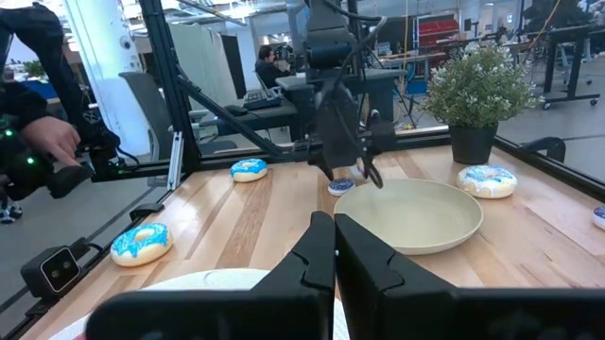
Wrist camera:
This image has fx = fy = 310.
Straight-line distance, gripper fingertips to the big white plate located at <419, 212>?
382 mm
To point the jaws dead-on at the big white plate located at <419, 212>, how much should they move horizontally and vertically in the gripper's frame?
right: 161 mm, down: 159 mm
